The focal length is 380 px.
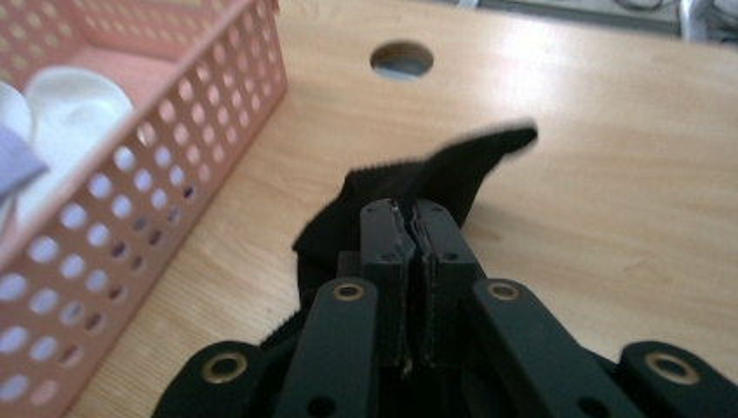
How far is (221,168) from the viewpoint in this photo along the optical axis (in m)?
0.229

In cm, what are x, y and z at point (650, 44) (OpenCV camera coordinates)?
(21.7, -12.6, 28.9)

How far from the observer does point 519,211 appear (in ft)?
0.712

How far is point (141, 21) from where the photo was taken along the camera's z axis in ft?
0.934

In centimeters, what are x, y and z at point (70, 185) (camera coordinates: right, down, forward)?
(-10.9, -0.8, 13.7)

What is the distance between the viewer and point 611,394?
1.90 inches

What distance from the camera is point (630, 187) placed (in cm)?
22.3

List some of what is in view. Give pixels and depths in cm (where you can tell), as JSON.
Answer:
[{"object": "black cloth", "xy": [453, 164]}, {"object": "basket", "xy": [174, 164], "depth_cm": 18.9}]

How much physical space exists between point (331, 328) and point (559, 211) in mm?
194

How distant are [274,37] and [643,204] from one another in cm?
24.4

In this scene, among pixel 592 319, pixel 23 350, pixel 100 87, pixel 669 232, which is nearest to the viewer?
pixel 23 350

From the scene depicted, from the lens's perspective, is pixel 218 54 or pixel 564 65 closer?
pixel 218 54

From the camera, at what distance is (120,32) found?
0.984ft

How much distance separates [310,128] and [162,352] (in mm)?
159

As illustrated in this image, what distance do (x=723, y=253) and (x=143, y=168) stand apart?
0.293m

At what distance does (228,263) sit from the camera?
0.683 feet

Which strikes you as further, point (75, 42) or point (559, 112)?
point (75, 42)

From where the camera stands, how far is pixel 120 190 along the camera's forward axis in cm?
16.2
